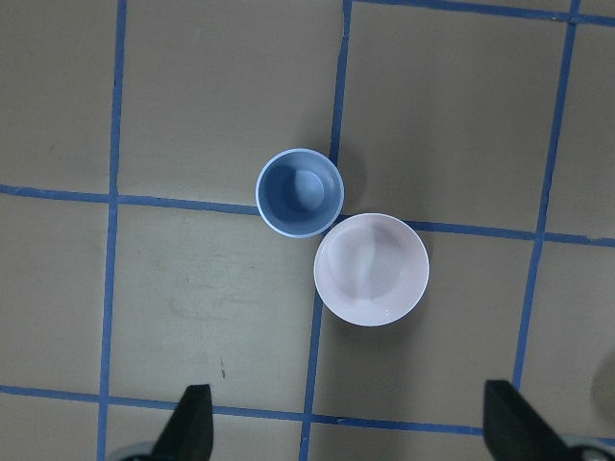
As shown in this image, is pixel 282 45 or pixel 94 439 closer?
pixel 282 45

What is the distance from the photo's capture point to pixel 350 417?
1.733 ft

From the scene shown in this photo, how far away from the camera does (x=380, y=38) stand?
48.1 centimetres

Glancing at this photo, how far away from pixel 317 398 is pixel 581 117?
0.436m

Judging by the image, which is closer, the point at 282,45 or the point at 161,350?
the point at 282,45

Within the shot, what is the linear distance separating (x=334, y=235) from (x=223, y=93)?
0.654ft

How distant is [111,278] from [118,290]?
1.6 cm

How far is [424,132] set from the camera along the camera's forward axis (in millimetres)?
492

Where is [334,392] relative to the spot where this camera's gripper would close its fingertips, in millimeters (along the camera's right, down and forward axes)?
(15, 134, 364)

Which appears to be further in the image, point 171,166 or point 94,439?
point 94,439

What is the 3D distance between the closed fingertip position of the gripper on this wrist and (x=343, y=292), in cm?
34.8

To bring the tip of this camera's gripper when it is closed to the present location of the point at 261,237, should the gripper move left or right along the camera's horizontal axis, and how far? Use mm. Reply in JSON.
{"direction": "left", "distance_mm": 69}

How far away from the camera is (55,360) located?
1.713 feet

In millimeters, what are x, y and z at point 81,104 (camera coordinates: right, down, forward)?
(-255, -139, 490)

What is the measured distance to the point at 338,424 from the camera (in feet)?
1.737

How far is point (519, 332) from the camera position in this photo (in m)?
0.516

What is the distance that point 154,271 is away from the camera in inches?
20.09

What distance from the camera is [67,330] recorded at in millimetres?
518

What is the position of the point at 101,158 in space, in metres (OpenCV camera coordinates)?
(-0.235, -0.079, 0.497)

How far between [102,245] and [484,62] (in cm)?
47.2

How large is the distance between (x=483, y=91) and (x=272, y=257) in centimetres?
29.8

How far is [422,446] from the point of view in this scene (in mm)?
532

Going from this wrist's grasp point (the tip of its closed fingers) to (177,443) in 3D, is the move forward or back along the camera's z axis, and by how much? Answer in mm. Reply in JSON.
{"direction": "back", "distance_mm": 49}

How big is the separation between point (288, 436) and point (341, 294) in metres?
0.186

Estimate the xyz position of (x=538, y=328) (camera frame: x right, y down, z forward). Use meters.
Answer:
(0.263, 0.115, 0.515)
